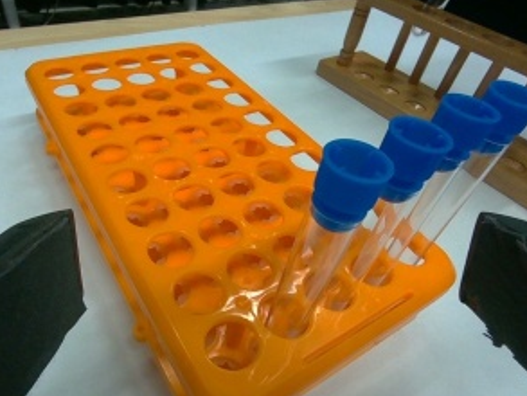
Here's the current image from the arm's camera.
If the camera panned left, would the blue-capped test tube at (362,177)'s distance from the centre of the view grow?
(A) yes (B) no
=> A
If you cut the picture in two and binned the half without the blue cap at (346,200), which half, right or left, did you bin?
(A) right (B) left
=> B
